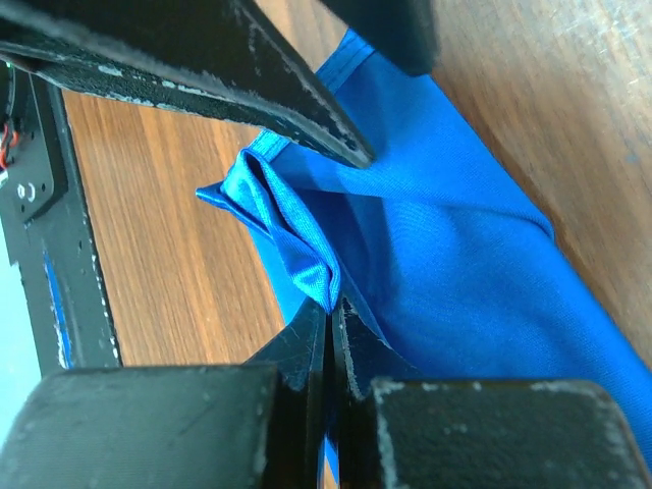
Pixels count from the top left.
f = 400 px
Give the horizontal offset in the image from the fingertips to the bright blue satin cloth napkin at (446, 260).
1.4 inches to the right.
